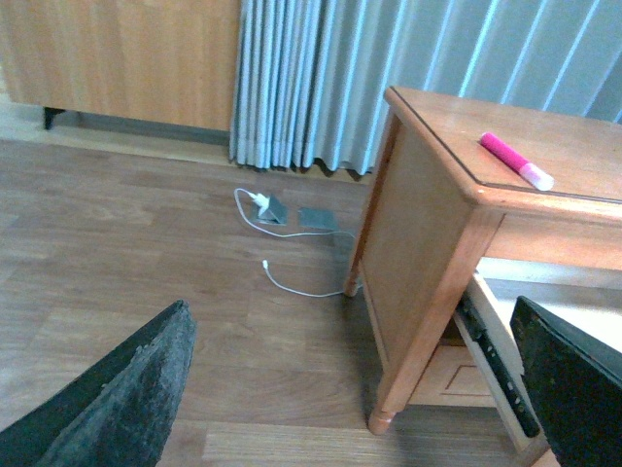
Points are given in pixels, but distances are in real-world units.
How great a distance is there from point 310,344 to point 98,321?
17.95 inches

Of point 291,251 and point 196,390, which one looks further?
point 291,251

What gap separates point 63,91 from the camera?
145.7 centimetres

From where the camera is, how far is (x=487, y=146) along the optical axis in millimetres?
483

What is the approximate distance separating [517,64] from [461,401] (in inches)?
48.58

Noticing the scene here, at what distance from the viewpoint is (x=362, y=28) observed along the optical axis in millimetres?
1325

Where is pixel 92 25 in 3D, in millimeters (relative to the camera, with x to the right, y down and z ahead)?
(-752, -734, 1322)

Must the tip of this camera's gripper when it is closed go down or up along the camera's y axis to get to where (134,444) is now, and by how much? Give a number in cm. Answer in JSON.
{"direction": "down", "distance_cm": 2.1}

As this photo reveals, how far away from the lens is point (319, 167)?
1661 millimetres

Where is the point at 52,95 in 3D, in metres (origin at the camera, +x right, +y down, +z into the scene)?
(-0.984, -0.546, 1.464)

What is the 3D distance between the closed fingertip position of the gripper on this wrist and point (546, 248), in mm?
438

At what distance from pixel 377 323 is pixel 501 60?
1.135 meters

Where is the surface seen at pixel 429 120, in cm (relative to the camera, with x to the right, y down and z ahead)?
(17.2, -17.3, 56.2)

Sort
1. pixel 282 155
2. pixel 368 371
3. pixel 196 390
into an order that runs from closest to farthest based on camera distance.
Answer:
1. pixel 196 390
2. pixel 368 371
3. pixel 282 155

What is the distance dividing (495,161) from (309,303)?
0.615 m

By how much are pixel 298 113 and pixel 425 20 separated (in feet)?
1.745

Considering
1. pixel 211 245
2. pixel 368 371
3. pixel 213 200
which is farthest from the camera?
pixel 213 200

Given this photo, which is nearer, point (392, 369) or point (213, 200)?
point (392, 369)

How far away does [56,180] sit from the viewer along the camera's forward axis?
1.240 metres

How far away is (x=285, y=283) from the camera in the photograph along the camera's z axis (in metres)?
1.012

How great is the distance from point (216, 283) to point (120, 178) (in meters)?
0.627

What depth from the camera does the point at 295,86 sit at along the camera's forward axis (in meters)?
1.376

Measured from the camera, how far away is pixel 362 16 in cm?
129.0

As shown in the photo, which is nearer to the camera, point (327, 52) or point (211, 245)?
point (211, 245)

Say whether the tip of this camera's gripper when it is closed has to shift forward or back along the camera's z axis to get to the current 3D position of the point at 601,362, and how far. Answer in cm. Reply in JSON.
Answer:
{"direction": "back", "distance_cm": 2.8}

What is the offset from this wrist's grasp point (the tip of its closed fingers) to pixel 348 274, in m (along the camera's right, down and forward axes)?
(0.083, 0.071, 0.870)

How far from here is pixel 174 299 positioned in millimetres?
905
